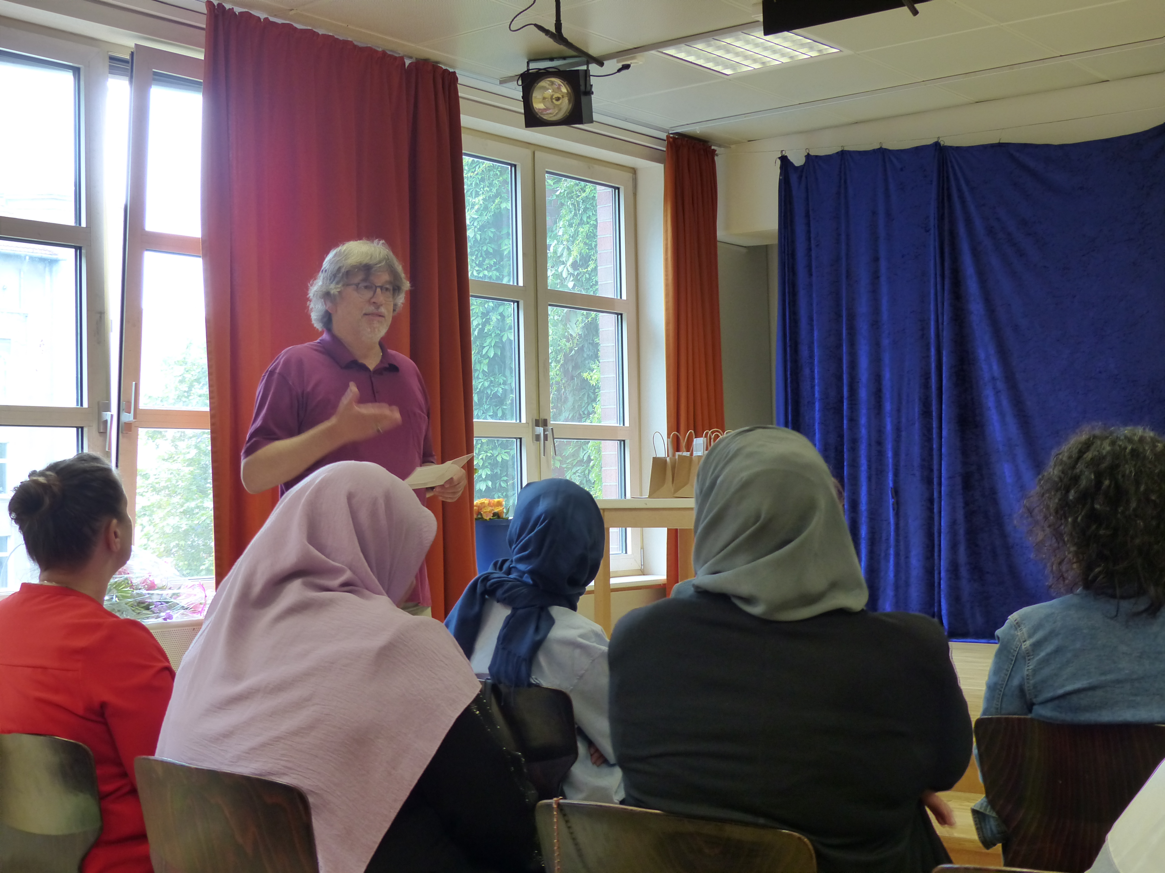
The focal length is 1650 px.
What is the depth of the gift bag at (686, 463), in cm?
669.3
